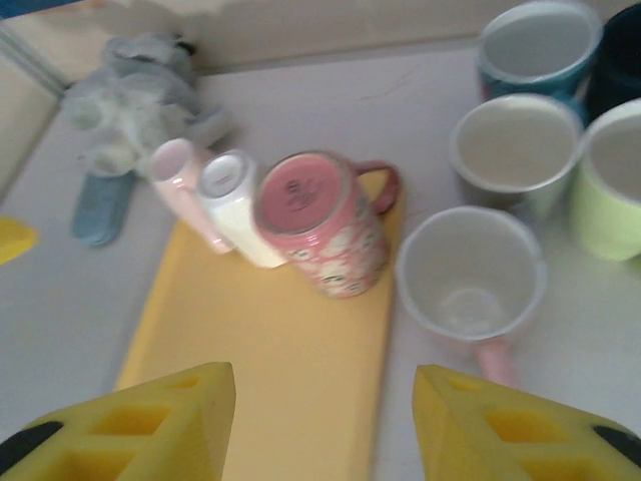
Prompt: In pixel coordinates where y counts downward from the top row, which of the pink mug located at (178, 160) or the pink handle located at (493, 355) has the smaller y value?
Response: the pink mug

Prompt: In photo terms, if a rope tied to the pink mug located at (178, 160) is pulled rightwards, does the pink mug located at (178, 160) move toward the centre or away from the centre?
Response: toward the centre

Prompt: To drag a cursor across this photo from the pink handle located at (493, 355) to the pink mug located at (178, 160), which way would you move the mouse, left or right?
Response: left

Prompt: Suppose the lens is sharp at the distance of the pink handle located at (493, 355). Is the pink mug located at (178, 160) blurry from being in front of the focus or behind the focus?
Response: behind the focus

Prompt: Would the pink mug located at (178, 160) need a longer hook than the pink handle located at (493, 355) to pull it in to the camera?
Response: yes

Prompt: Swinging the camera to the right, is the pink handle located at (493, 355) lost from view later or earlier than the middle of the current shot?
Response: later

